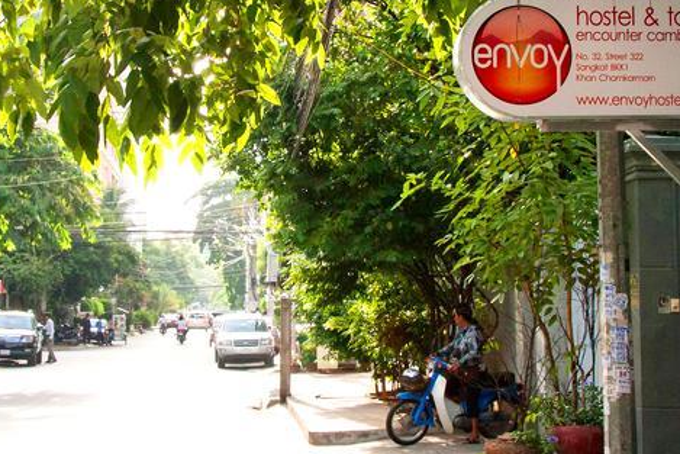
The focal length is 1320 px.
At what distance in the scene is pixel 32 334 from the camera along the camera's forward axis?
46.5 m

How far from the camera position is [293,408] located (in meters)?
24.2

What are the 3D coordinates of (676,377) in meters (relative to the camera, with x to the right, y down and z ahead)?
(3.08, 1.38, 12.18)

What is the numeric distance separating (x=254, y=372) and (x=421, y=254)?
23.8m

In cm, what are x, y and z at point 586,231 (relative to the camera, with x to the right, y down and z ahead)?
(230, 4, 1234)

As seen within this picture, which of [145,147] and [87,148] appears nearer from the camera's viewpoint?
[87,148]

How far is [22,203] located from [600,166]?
104 feet

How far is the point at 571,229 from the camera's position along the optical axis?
481 inches

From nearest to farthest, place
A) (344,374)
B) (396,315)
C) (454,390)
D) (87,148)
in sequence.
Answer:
(87,148) < (454,390) < (396,315) < (344,374)

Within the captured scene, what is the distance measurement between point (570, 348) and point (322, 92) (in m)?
5.84

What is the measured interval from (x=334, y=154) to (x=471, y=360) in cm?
367

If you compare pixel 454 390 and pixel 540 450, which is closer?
pixel 540 450

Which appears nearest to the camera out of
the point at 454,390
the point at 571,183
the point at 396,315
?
the point at 571,183

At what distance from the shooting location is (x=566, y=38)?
280 inches

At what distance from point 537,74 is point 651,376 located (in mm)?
5832

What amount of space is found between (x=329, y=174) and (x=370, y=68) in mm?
1652

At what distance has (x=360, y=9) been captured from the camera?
19.6 meters

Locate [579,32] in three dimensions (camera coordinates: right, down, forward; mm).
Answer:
(1296, -1054, 7135)

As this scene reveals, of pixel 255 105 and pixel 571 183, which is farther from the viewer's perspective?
pixel 571 183

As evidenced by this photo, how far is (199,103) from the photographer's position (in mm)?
6041

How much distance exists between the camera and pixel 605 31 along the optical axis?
7.19m

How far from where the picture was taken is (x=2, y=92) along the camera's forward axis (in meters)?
6.18

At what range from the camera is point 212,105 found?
7279 millimetres
